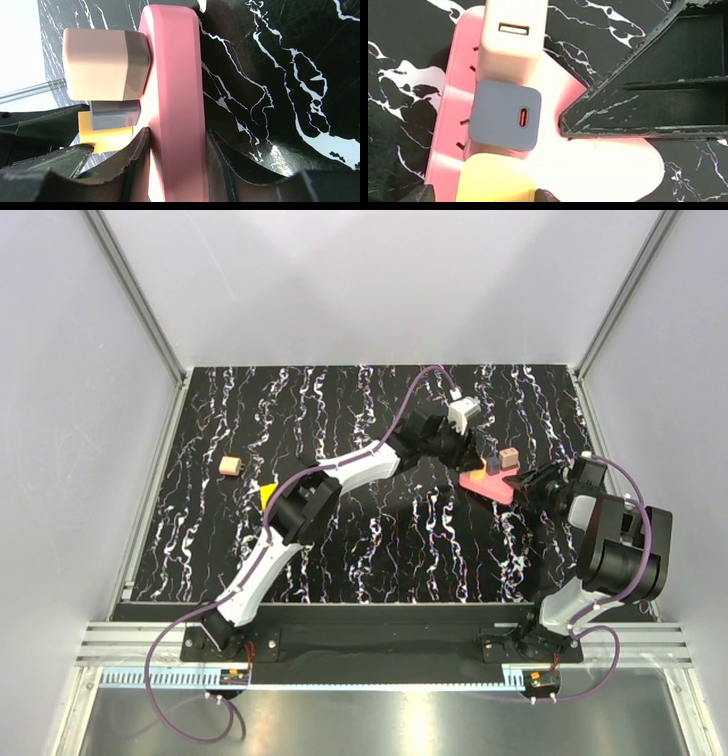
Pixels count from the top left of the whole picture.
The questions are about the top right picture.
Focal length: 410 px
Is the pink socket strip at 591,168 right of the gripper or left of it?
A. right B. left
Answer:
A.
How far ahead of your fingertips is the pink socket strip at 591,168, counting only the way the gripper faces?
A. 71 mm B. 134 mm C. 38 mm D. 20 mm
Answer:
C.
